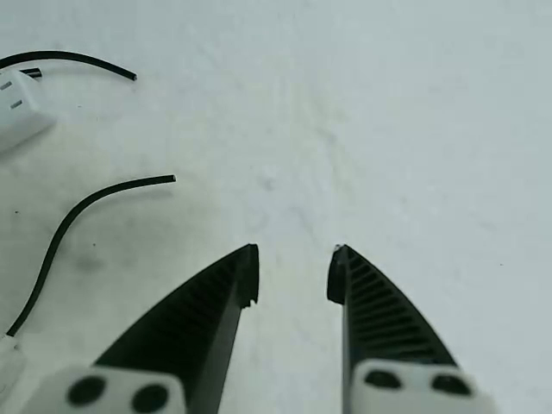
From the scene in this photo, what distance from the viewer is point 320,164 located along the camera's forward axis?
23.3 centimetres

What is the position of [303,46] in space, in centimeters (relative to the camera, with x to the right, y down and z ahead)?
(1.2, -10.0, 24.2)

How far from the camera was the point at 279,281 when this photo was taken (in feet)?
0.731

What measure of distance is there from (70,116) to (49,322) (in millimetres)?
118

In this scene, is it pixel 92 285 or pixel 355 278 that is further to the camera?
pixel 92 285

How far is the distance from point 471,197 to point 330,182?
0.085m

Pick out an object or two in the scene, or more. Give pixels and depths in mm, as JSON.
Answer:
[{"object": "loose black lead", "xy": [96, 195], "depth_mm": 225}]

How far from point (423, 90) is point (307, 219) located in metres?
0.108

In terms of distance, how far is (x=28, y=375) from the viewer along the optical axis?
0.212m

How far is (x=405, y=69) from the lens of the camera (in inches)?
9.54

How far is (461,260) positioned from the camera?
228mm

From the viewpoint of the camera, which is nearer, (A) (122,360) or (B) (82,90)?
(A) (122,360)

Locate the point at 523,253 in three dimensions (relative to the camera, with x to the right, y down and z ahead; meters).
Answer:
(0.142, 0.027, 0.230)

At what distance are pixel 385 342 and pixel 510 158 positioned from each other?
0.197 meters

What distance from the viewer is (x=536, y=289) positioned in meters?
0.228

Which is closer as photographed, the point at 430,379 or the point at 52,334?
the point at 430,379

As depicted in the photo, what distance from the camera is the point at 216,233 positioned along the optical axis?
0.225 metres

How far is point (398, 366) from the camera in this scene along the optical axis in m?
0.079
